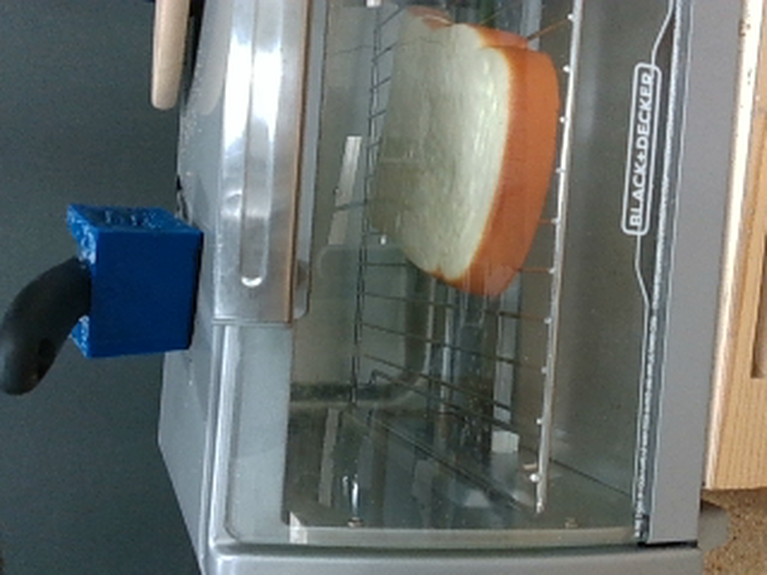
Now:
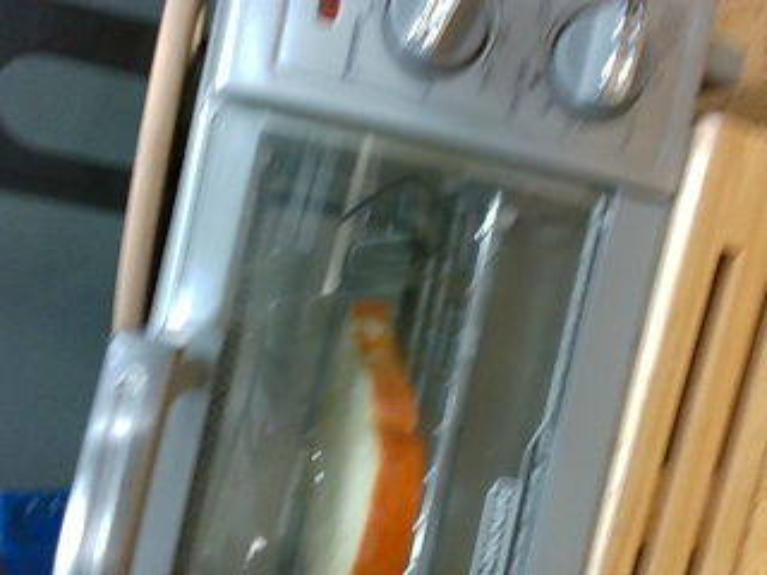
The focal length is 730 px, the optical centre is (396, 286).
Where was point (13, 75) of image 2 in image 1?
out of view
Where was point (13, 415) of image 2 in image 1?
[5, 287]
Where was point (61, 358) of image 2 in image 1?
[51, 217]
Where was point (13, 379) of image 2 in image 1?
[0, 246]
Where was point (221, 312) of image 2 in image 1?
out of view
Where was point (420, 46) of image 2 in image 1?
out of view
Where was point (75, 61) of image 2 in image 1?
out of view
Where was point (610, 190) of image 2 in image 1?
out of view
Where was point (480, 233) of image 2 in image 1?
out of view
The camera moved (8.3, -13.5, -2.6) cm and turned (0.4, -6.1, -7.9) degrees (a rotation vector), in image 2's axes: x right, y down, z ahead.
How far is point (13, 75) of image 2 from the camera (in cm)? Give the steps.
Match in image 1: out of view, so can't triangulate
Depth ≈ 41.5 cm
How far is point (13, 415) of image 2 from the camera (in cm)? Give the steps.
Match in image 1: (5, 287)
Lens distortion: small
Corrected for the turn = (5, 287) rotated by (-0.4, 6.1, 7.9) degrees = (103, 246)
Disparity in y = 246 − 415 = -169 px
Pixels from centre = 246 − 286 = -40 px
Depth = (focal length × move down − pixels from centre × move ahead) / disparity = (730 × (-13.5) − (-40) × (-2.6)) / (-169) = (-9855 − 104) / (-169) = -9959 / (-169) = 58.9 cm
